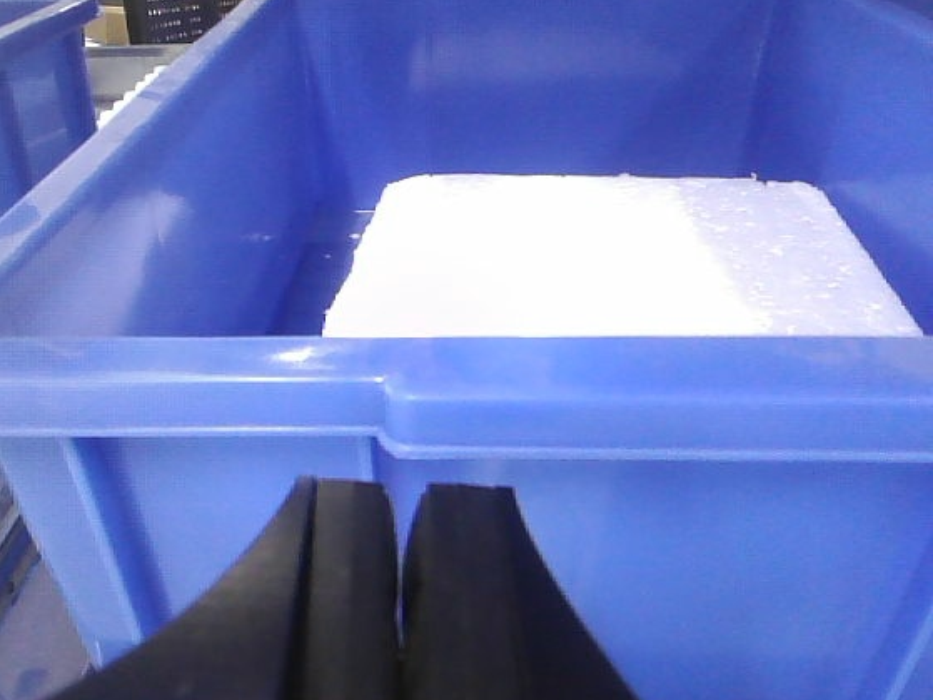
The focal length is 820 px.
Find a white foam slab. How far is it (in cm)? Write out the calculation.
Pixel: (463, 253)
Opposite edges: (354, 256), (868, 256)
Span in pixels = 868 - 354 = 514 px
Real span ~ 24.2 cm
Depth = focal length * real span / span in pixels = 820 * 24.2 / 514 = 38.6 cm
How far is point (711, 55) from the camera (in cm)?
56.6
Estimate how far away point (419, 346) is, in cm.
16.5
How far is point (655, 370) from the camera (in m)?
0.16
